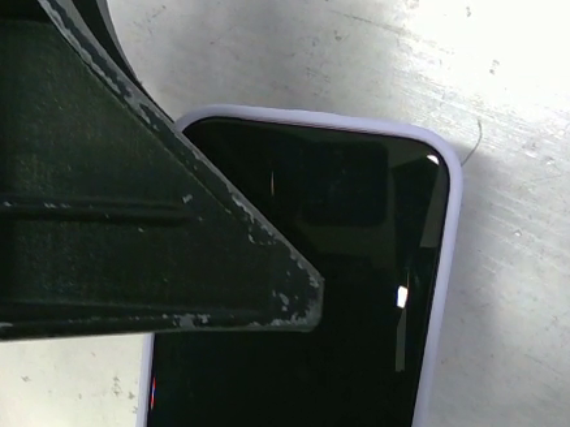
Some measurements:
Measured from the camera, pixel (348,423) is 0.124 meters away.
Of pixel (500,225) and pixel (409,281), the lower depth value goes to pixel (409,281).
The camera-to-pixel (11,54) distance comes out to 0.084 meters.
